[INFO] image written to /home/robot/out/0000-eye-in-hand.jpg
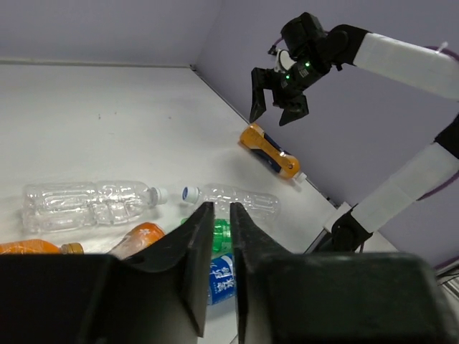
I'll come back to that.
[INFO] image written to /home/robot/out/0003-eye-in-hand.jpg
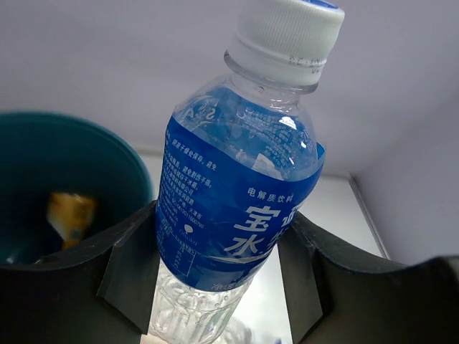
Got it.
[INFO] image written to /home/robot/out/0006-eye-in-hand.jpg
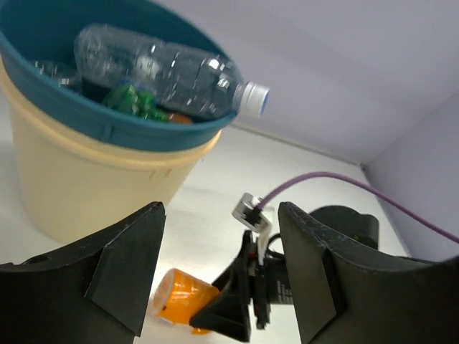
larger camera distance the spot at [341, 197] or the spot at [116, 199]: spot at [341, 197]
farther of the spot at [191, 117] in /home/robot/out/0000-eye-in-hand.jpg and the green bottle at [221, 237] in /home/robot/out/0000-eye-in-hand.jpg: spot at [191, 117] in /home/robot/out/0000-eye-in-hand.jpg
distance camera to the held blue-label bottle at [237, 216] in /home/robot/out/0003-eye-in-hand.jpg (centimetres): 8.9
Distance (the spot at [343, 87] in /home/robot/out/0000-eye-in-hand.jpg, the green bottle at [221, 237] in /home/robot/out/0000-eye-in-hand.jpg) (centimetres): 56.3
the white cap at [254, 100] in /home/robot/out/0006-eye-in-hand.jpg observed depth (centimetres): 26.6
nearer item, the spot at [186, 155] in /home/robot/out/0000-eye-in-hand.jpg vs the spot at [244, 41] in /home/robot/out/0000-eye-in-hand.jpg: spot at [186, 155] in /home/robot/out/0000-eye-in-hand.jpg
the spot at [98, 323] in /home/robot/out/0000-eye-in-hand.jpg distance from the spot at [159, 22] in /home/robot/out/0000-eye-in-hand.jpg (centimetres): 91.6
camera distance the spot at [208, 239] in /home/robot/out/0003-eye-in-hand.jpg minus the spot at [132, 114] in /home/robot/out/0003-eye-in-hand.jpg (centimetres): -53.2
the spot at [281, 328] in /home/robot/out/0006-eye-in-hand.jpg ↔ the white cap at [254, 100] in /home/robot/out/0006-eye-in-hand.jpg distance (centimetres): 40.1
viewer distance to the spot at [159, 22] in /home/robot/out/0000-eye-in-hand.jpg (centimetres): 80.1
